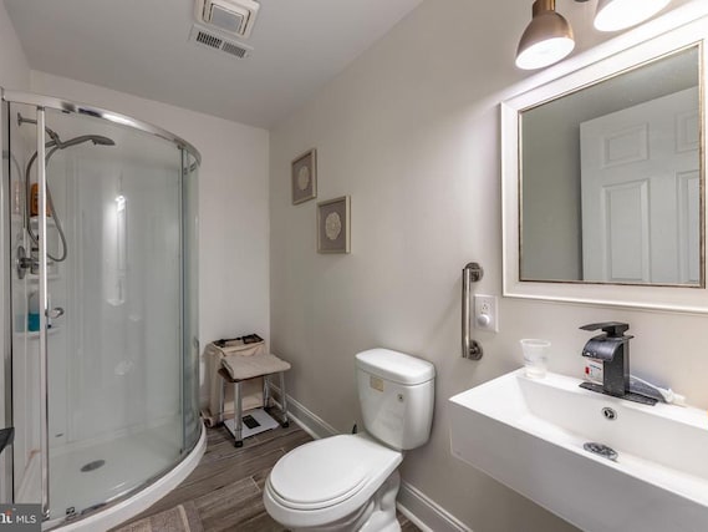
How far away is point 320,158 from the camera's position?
2152 mm

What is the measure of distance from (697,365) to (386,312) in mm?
1119

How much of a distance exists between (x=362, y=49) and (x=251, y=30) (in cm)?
60

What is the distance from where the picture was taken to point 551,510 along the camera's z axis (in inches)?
27.5

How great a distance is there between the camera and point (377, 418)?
4.66ft

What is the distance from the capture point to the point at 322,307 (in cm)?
215

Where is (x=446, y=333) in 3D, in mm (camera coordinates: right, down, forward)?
(405, 296, 1366)

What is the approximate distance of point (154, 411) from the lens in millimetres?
1981

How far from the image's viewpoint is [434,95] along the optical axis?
4.60 feet

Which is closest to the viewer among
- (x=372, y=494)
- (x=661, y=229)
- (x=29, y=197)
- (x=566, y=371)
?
(x=661, y=229)

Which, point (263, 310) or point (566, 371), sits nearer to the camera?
point (566, 371)

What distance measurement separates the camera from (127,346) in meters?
1.94

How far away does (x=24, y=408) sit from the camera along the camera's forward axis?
4.67 ft

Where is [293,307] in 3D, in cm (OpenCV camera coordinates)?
(-49, 33, 251)

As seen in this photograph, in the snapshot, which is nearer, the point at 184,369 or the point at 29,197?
the point at 29,197

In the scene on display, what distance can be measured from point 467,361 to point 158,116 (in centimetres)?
269

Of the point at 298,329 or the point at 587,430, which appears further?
the point at 298,329

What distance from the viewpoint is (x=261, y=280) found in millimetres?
2824

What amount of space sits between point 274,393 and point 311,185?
176 centimetres

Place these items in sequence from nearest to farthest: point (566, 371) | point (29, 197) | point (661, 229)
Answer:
point (661, 229)
point (566, 371)
point (29, 197)

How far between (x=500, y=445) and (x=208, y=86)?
2.56 m

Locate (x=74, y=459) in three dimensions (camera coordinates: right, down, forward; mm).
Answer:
(-1515, 1044, 1674)

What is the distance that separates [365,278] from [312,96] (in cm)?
141
